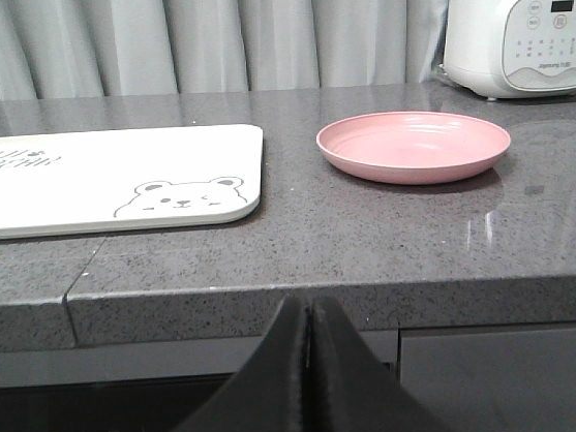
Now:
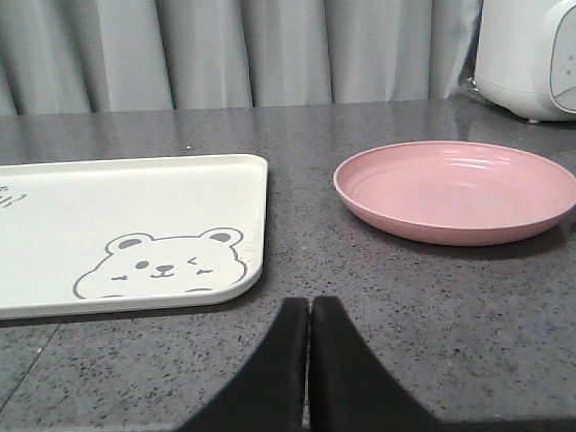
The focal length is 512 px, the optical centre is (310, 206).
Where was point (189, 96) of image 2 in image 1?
[192, 82]
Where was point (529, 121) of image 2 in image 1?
[488, 99]
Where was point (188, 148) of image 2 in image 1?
[194, 122]
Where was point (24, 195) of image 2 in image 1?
[59, 157]
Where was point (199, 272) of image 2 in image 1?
[210, 204]
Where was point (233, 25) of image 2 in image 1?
[230, 18]
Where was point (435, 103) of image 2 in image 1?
[411, 87]
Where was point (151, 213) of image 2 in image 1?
[168, 168]
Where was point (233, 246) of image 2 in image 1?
[236, 188]
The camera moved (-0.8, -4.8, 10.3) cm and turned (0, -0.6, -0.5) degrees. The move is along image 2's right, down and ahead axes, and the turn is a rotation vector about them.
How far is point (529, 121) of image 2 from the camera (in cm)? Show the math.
Same point in image 1: (488, 99)
Lens distortion: small
With the camera's turn undone = (488, 99) rotated by (0, 0.6, 0.5) degrees = (495, 100)
Parallax in x = 495 - 529 = -34 px
Pixels from centre = 495 - 310 = 185 px
Depth = (focal length · move right - pixels from centre · move ahead) / parallax = (512 · (-0.8) - 185 · 10.3) / (-34) = (-409.6 - 1905.5) / (-34) = -2315.1 / (-34) = 68.1 cm
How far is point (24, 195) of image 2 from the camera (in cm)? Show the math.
Same point in image 1: (59, 157)
Lens distortion: small
With the camera's turn undone = (59, 157) rotated by (0, 0.6, 0.5) degrees = (66, 155)
Parallax in x = 66 - 24 = 42 px
Pixels from centre = 66 - 310 = -244 px
Depth = (focal length · move right - pixels from centre · move ahead) / parallax = (512 · (-0.8) - (-244) · 10.3) / 42 = (-409.6 - (-2513.2)) / 42 = 2103.6 / 42 = 50.1 cm
